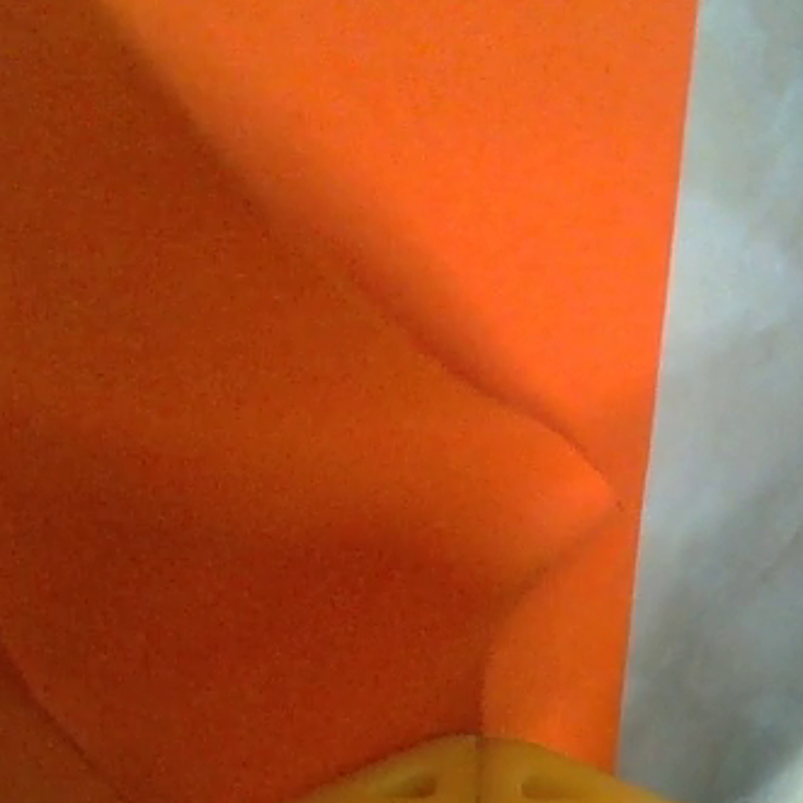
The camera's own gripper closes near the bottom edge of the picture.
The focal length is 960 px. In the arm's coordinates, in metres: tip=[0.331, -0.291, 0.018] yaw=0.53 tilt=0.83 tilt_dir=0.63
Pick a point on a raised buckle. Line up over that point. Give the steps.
Raised buckle: pixel (561, 486)
Where the gripper would land: (460, 777)
Gap right in the picture ≈ 0.012 m
Gap up in the picture ≈ 0.029 m
Picture right, in the arm's axes = (cos(yaw), sin(yaw)) = (cos(0.53), sin(0.53)) = (0.863, 0.506)
Picture up, in the arm's axes = (-sin(yaw), cos(yaw)) = (-0.506, 0.863)
Move = gap right × picture right + gap up × picture up = 0.012 × (0.863, 0.506) + 0.029 × (-0.506, 0.863) = (-0.004, 0.031) m
Target = tip + move = (0.331, -0.291) + (-0.004, 0.031) = (0.327, -0.260) m
Distance to move = √((-0.004)² + 0.031²) = 0.031 m
Lined up before the move (within 0.02 m)? 0.031 ≥ 0.02, so no
